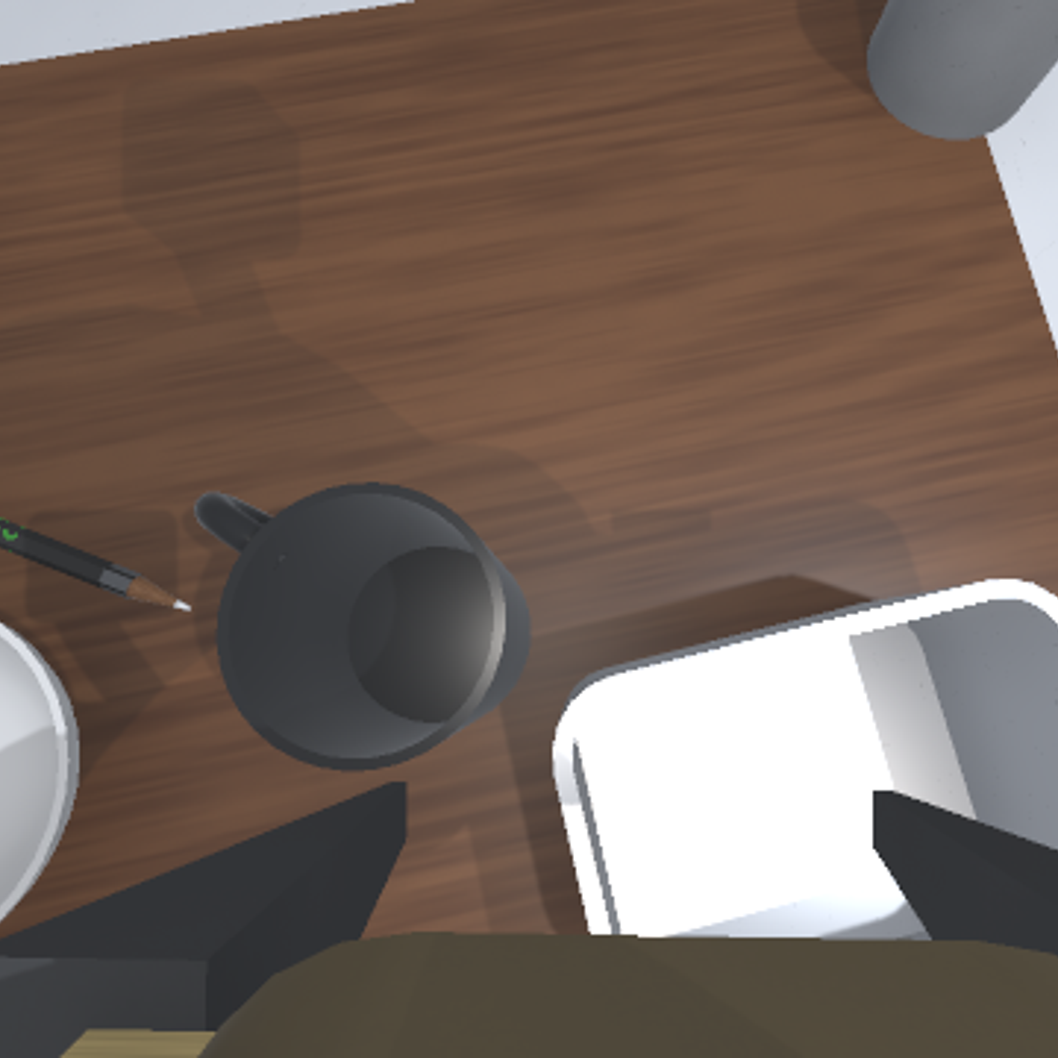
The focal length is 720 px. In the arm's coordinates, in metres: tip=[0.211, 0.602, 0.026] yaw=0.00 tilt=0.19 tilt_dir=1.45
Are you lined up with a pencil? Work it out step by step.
Pencil: at (30, 545)
Where the gripper would land: (615, 749)
Offset right in the image ≈ -0.220 m
Offset up in the image ≈ 0.073 m
Image right, in the arm's axes = (cos(yaw), sin(yaw)) = (cos(0.00), sin(0.00)) = (1.000, 0.000)
Image up, in the arm's axes = (-sin(yaw), cos(yaw)) = (0.000, 1.000)
Move = offset right × image right + offset up × image up = -0.220 × (1.000, 0.000) + 0.073 × (0.000, 1.000) = (-0.220, 0.073) m
New position = tip + move = (0.211, 0.602) + (-0.220, 0.073) = (-0.009, 0.675) m
Distance to move = √((-0.220)² + 0.073²) = 0.232 m
Lined up (within 0.02 m)? 0.232 ≥ 0.02, so no
